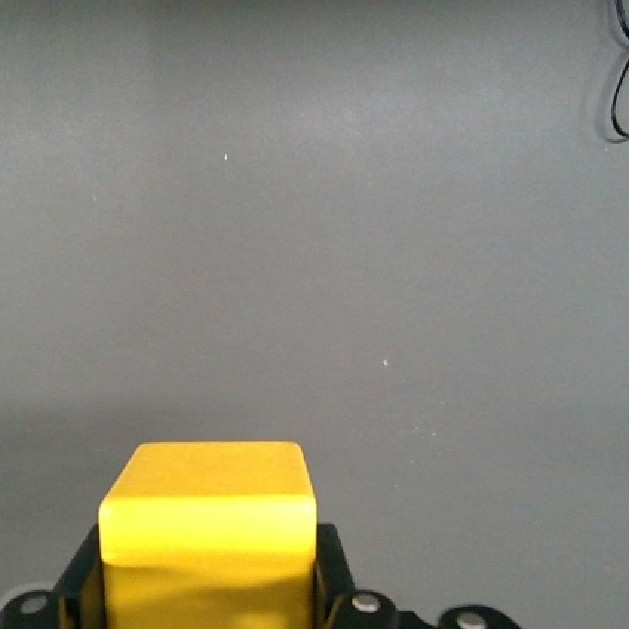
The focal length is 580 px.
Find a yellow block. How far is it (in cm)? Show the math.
Position in the image: (208, 522)
Opposite edges: (104, 568), (312, 568)
Span in the image = 312 - 104 = 208 px
Physical span ~ 4.7 cm
Distance from the camera = focal length * physical span / span in the image = 580 * 4.7 / 208 = 13.1 cm
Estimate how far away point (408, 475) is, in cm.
55.9
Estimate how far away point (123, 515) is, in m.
0.13
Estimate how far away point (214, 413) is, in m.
0.55
